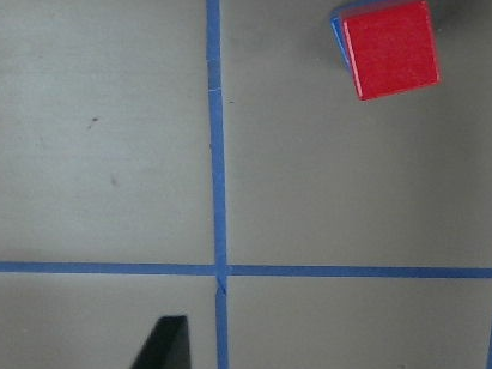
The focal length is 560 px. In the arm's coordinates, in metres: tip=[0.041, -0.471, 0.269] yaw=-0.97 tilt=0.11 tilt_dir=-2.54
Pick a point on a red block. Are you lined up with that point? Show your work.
Red block: pixel (387, 34)
Where the gripper would land: (329, 121)
Gap right in the image ≈ 0.031 m
Gap up in the image ≈ 0.072 m
Image right, in the arm's axes = (cos(yaw), sin(yaw)) = (cos(-0.97), sin(-0.97)) = (0.565, -0.825)
Image up, in the arm's axes = (-sin(yaw), cos(yaw)) = (0.825, 0.565)
Move = gap right × image right + gap up × image up = 0.031 × (0.565, -0.825) + 0.072 × (0.825, 0.565) = (0.077, 0.015) m
Goal = tip + move = (0.041, -0.471) + (0.077, 0.015) = (0.118, -0.456) m
Length of the move = √(0.077² + 0.015²) = 0.078 m
Lined up (within 0.02 m)? 0.078 ≥ 0.02, so no
